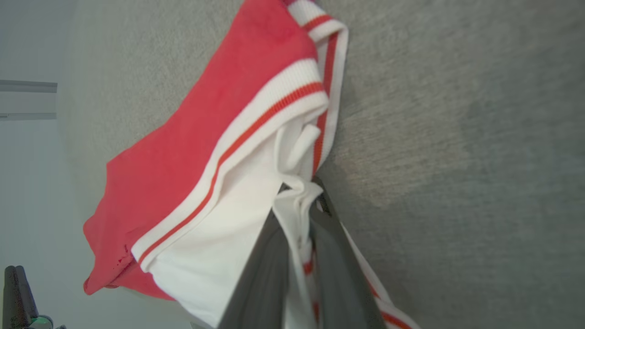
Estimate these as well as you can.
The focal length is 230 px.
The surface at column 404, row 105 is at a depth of 0.070 meters.
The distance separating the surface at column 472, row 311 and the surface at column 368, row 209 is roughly 0.047 meters.
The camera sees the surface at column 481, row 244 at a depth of 0.067 meters.
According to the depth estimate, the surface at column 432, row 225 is 0.073 meters from the camera.
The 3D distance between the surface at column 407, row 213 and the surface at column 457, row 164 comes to 0.022 meters.
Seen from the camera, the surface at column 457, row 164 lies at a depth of 0.065 meters.
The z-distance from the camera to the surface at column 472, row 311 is 0.072 meters.
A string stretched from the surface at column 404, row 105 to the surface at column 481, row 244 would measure 0.049 meters.
